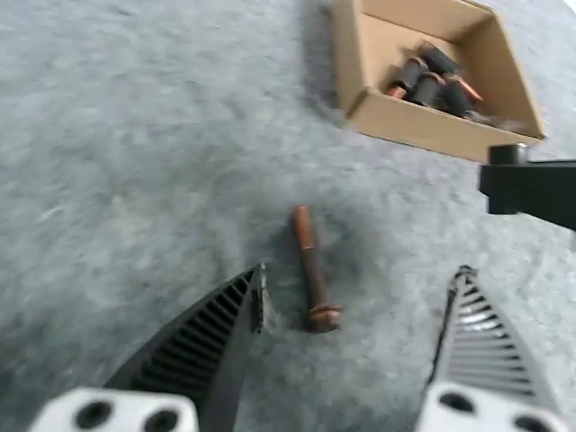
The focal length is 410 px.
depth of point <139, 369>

I'd estimate 3.3in.

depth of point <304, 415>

I'd estimate 7.3in.

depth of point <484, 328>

I'd estimate 3.5in.

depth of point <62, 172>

I'd estimate 7.9in.

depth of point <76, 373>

I'd estimate 6.5in.

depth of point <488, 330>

I'd estimate 3.5in.

